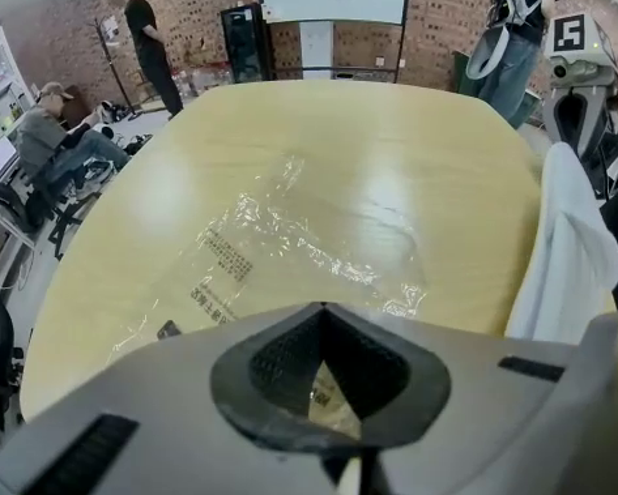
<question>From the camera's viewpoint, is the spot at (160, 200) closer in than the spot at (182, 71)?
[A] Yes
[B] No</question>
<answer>A</answer>
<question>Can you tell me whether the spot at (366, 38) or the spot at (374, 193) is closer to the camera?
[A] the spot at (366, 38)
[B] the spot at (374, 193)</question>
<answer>B</answer>
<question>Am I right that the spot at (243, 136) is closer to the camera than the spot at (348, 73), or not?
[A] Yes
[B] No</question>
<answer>A</answer>
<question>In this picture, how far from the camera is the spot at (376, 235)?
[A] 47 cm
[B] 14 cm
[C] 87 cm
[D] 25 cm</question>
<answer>B</answer>
